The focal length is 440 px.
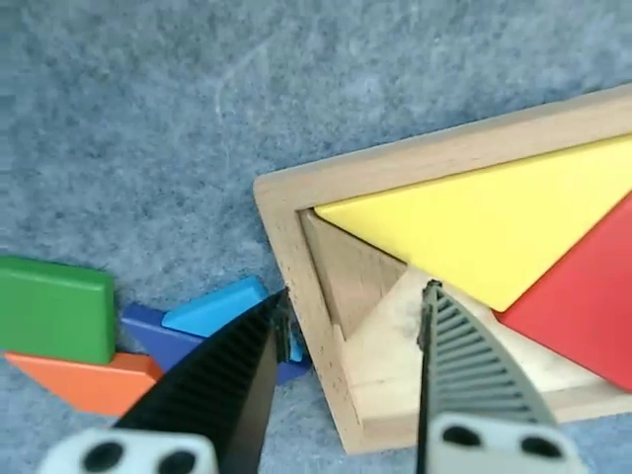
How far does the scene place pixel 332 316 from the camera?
14.1cm

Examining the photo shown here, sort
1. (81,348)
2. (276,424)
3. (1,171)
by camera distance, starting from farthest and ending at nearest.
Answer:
(276,424) > (81,348) > (1,171)

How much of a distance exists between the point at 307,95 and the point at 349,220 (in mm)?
35

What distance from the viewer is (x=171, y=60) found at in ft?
0.36

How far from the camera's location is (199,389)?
0.297 ft

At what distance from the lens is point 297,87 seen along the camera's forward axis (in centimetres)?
11.3

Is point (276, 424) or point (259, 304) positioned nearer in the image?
point (259, 304)

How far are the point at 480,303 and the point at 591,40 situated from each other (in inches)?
3.12

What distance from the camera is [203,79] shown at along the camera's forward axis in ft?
0.37

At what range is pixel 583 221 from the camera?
0.401 ft

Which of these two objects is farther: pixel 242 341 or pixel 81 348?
pixel 81 348

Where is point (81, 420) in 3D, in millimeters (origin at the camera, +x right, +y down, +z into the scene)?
(-95, 74, 180)

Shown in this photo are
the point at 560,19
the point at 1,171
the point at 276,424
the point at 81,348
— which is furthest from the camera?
the point at 276,424

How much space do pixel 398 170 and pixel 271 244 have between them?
41mm

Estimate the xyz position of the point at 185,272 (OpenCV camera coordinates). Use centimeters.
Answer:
(-4.2, 1.1, 14.3)

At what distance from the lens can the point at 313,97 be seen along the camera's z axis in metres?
0.11

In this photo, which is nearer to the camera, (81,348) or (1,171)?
(1,171)

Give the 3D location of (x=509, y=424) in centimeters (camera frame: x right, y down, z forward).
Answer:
(3.3, 3.2, 7.6)

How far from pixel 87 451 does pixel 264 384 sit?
0.04 meters

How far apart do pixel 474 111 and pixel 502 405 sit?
7.2 centimetres

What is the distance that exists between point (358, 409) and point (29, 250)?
0.13 m

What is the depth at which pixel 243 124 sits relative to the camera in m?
0.12

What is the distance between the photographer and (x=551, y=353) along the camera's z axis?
0.15 m
